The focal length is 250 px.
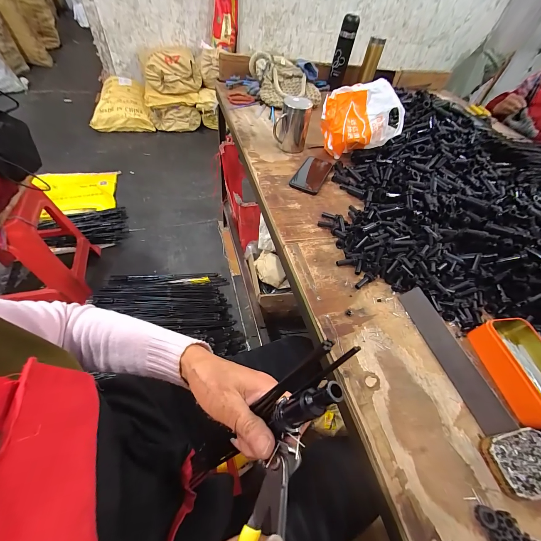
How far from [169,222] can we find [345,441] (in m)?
1.396

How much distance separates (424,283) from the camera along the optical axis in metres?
0.450

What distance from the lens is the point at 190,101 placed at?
1.940 meters

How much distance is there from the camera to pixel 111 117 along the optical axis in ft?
6.149

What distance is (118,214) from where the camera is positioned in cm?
144.1

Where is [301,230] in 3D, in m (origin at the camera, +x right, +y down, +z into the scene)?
(0.067, -0.085, 0.534)

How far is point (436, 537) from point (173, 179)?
1.897m

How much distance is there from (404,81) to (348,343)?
4.375 ft

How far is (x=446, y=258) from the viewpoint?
47.1cm

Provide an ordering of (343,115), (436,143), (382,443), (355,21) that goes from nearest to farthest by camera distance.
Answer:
(382,443) → (343,115) → (436,143) → (355,21)

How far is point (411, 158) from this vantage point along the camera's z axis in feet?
2.185

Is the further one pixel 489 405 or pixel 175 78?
pixel 175 78

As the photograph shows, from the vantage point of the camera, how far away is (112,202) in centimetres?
149.9

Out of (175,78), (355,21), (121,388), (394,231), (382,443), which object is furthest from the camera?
(175,78)

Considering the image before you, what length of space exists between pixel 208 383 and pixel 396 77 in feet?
4.703

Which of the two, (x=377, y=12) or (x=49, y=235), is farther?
(x=377, y=12)

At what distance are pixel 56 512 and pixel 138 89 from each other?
2.534m

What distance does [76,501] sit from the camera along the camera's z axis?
179 millimetres

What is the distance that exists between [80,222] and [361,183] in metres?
1.456

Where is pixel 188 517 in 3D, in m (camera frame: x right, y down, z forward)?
(-0.117, 0.350, 0.356)

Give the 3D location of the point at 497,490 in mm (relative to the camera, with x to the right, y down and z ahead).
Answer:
(268, 259, 297)

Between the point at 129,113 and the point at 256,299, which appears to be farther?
the point at 129,113

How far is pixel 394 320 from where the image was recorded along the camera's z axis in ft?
1.397
